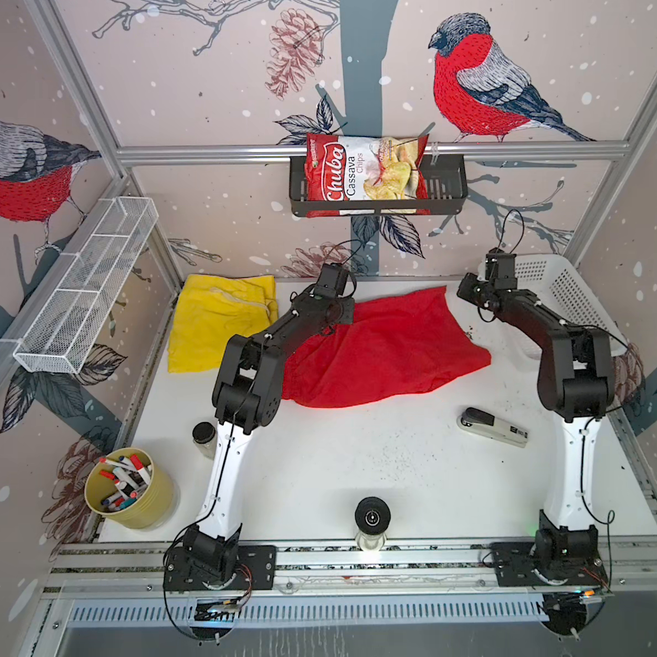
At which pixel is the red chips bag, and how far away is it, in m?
(337, 167), 0.903 m
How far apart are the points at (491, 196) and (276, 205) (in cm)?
58.8
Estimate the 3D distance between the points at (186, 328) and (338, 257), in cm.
48.8
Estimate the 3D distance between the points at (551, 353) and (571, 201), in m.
0.67
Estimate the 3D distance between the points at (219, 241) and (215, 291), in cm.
15.9
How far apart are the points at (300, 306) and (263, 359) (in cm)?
18.6
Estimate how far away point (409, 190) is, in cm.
90.7
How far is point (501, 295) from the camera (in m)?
0.83
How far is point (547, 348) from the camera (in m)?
0.63
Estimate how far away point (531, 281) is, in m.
1.20
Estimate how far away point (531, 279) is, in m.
1.20
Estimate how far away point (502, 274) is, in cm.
87.6
